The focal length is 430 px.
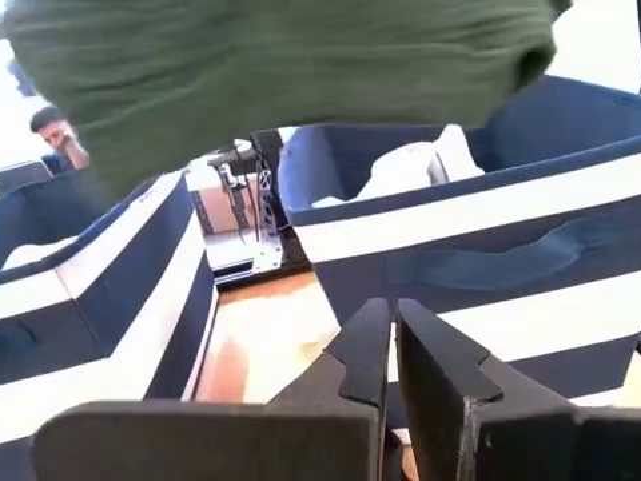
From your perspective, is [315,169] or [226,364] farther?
[226,364]

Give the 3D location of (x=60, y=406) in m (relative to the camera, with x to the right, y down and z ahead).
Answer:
(-0.240, 0.154, 0.406)

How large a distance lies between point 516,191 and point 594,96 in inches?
7.38

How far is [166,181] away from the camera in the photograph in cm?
57.2

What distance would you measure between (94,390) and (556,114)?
0.53 m

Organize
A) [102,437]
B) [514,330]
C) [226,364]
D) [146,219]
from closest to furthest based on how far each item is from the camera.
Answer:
[102,437], [514,330], [146,219], [226,364]

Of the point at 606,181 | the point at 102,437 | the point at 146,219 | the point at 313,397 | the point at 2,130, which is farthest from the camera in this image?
the point at 2,130

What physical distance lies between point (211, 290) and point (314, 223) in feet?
1.56

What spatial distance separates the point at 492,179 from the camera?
25.9 cm

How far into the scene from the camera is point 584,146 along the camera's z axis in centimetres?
39.1

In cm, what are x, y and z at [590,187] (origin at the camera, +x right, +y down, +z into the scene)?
(17.0, -3.3, 26.3)

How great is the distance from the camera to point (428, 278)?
11.63 inches

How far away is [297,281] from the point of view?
75.8 centimetres

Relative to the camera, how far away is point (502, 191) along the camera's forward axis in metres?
0.26

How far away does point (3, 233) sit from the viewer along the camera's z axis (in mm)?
639

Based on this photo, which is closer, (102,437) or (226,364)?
(102,437)

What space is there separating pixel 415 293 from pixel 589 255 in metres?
0.12

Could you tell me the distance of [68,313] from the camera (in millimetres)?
352

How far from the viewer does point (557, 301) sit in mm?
314

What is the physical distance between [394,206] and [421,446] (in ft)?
0.66

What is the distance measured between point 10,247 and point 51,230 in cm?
7.5

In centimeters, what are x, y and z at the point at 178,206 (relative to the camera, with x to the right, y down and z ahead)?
(-19.6, -4.7, 60.8)
